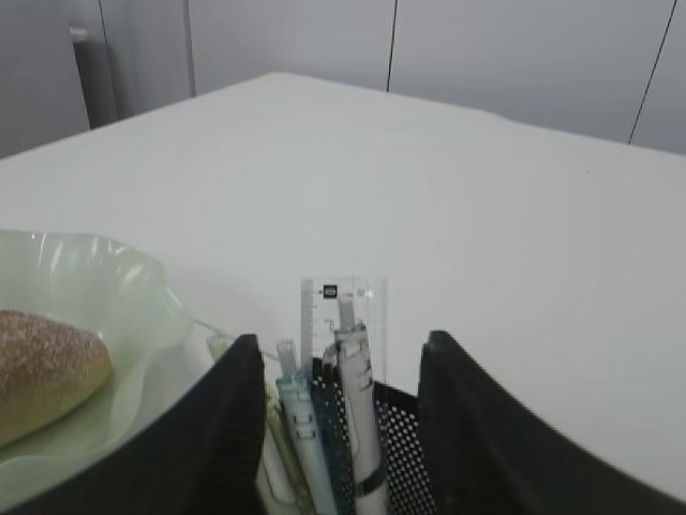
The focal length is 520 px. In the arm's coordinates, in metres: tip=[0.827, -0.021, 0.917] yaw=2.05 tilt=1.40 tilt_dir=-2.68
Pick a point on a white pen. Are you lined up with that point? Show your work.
White pen: pixel (359, 412)
Spot straight below the gripper: (325, 494)
Error right in the image ≈ 0.009 m
Error up in the image ≈ 0.018 m
Image right, in the arm's axes = (cos(yaw), sin(yaw)) = (cos(2.05), sin(2.05)) = (-0.461, 0.887)
Image up, in the arm's axes = (-sin(yaw), cos(yaw)) = (-0.887, -0.461)
Move = error right * image right + error up * image up = 0.009 * (-0.461, 0.887) + 0.018 * (-0.887, -0.461) = (-0.020, 0.000) m
Target = tip + move = (0.827, -0.021) + (-0.020, 0.000) = (0.807, -0.021) m
Length of the move = sqrt((-0.020)^2 + 0.000^2) = 0.02000 m
Lined up (within 0.02 m)? 0.02000 >= 0.02, so no
